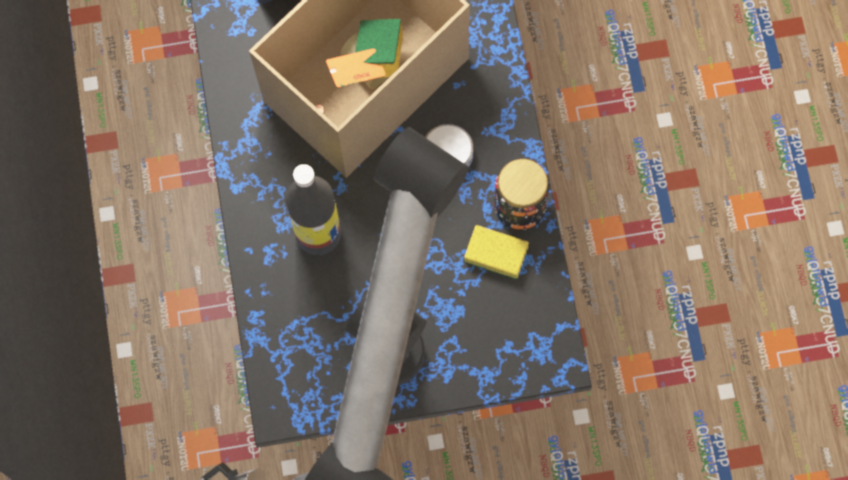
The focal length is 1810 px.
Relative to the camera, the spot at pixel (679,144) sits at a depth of 13.3 feet.
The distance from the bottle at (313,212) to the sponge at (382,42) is 1.2 feet.
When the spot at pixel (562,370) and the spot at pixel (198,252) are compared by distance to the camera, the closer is the spot at pixel (562,370).
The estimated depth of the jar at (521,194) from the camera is 9.5 feet.
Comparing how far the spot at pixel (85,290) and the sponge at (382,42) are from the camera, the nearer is the sponge at (382,42).
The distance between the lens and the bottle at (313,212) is 9.3 feet.
